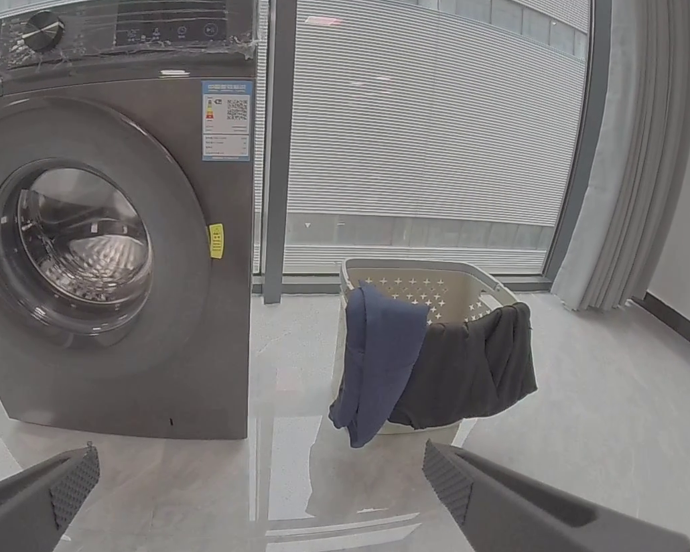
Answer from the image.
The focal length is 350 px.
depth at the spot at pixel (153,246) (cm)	45.2
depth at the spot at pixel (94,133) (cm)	37.3
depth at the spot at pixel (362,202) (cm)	139.1
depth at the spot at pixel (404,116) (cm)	129.1
